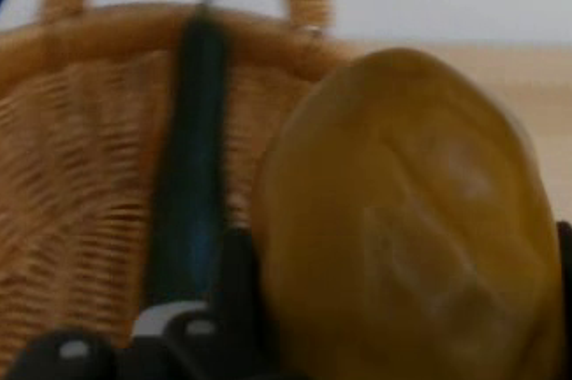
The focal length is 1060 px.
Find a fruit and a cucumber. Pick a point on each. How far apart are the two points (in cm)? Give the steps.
Fruit: pixel (416, 247), depth ≈ 14.5 cm
Cucumber: pixel (192, 166), depth ≈ 36.5 cm
Difference in the image plane ≈ 3.1 cm
Depth difference = 36.5 - 14.5 = 22.0 cm
Distance = sqrt(difference in the image plane^2 + depth difference^2) = sqrt(3.1^2 + 22.0^2) = 22.2 cm
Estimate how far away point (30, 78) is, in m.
0.409
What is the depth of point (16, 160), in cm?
41.8
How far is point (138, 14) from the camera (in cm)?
40.5
